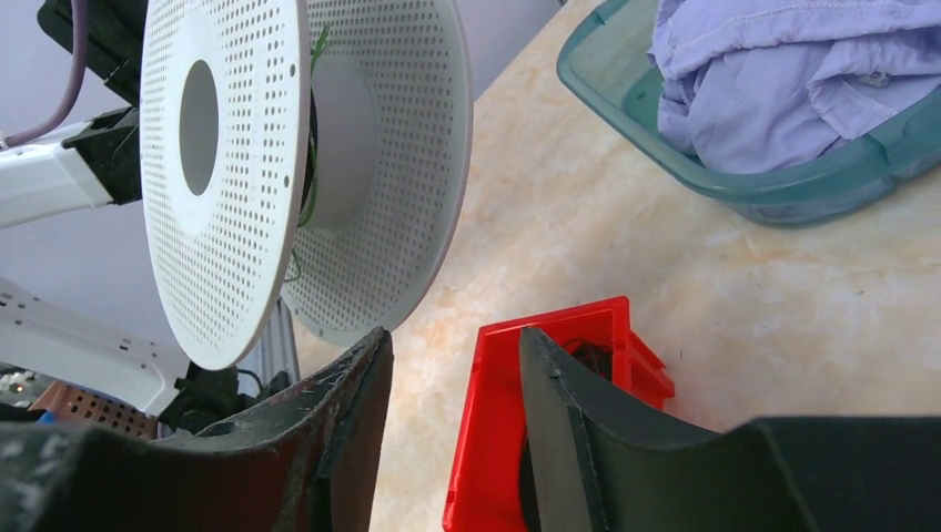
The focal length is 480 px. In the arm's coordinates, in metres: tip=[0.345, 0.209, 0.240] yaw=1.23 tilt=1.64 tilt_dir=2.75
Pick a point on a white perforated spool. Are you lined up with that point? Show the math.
White perforated spool: pixel (226, 52)
Going straight down, the gripper lands at: (695, 525)
Offset right in the picture: about -0.033 m
Offset up in the picture: about 0.082 m
Picture right, in the arm's axes = (cos(yaw), sin(yaw)) = (cos(1.23), sin(1.23)) = (0.334, 0.942)
Picture up, in the arm's axes = (-sin(yaw), cos(yaw)) = (-0.942, 0.334)
Move = offset right * picture right + offset up * picture up = -0.033 * (0.334, 0.942) + 0.082 * (-0.942, 0.334) = (-0.088, -0.004) m
New position = tip + move = (0.345, 0.209) + (-0.088, -0.004) = (0.257, 0.205) m
Distance to move = sqrt((-0.088)^2 + (-0.004)^2) = 0.088 m
Lined up (within 0.02 m)? 0.088 >= 0.02, so no
